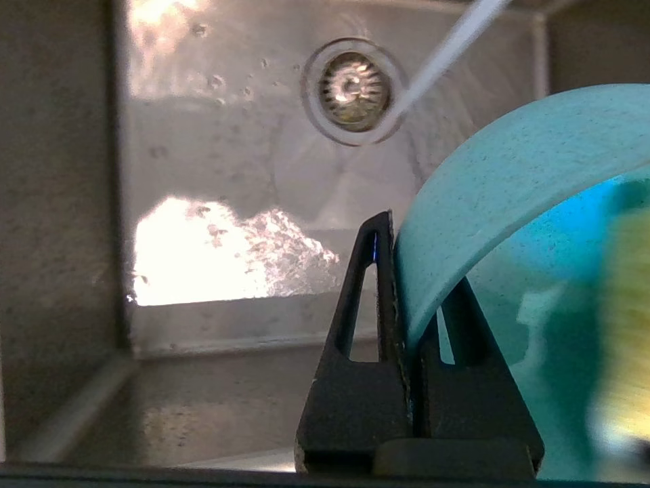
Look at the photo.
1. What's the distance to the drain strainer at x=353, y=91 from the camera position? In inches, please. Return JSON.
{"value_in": 17}
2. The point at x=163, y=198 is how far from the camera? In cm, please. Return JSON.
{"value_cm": 40}
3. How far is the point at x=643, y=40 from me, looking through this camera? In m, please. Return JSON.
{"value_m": 0.35}
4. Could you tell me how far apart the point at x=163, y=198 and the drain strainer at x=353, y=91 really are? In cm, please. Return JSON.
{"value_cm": 21}
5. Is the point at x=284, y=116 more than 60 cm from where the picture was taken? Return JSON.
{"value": false}
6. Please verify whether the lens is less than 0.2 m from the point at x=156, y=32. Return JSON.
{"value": false}
